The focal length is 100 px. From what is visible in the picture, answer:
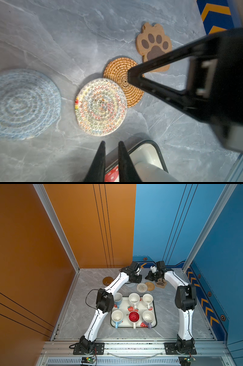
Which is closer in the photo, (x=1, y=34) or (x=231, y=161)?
(x=1, y=34)

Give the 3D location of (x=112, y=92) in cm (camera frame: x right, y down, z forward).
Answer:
(-2.0, 0.2, 20.9)

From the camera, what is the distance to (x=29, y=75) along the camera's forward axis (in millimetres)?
151

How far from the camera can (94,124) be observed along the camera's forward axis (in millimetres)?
197

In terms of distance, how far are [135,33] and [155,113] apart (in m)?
0.20

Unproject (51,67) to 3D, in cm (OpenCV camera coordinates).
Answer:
(-12.5, -4.0, 17.1)

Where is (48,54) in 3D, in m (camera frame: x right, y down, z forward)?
(-0.131, -0.061, 0.169)

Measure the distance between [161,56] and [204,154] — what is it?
414mm

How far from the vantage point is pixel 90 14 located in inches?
8.13

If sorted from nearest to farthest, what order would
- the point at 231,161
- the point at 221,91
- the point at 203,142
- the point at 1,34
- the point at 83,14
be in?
the point at 221,91 → the point at 1,34 → the point at 83,14 → the point at 203,142 → the point at 231,161

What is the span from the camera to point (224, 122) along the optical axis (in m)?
0.07

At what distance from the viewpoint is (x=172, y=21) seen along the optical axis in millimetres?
320

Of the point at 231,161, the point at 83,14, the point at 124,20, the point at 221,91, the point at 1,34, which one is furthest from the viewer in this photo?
the point at 231,161

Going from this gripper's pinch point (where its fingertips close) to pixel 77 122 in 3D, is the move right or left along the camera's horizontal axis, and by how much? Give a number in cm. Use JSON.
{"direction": "left", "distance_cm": 7.5}

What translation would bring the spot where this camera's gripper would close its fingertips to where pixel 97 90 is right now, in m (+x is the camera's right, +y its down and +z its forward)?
(-0.038, -0.050, 0.102)

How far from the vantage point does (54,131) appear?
171mm

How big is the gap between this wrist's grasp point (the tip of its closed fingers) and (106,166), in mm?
153

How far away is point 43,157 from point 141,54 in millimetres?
278

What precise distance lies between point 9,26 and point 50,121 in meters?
0.16

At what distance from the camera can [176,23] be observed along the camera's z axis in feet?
1.07

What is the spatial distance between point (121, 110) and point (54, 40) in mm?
179

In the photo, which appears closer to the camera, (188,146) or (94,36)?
(94,36)

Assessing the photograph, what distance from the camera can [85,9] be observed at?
0.666ft

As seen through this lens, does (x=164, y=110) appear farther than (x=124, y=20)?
Yes

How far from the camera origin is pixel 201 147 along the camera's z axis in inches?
14.04

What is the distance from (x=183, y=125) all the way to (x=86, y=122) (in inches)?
11.17

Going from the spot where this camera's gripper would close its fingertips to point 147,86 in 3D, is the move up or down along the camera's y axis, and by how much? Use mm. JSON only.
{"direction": "up", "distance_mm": 54}
